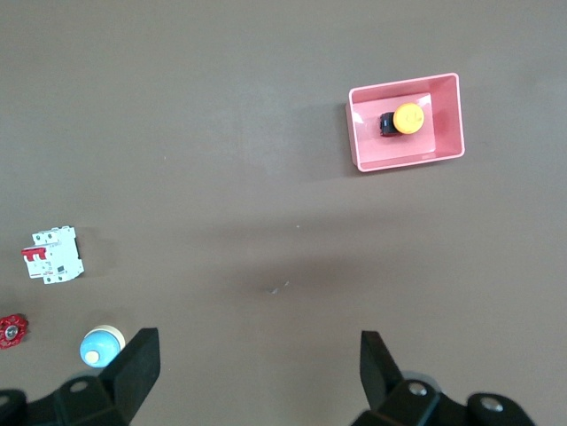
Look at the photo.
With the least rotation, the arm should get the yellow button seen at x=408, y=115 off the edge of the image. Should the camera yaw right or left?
left
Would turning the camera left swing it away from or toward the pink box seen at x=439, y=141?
away from
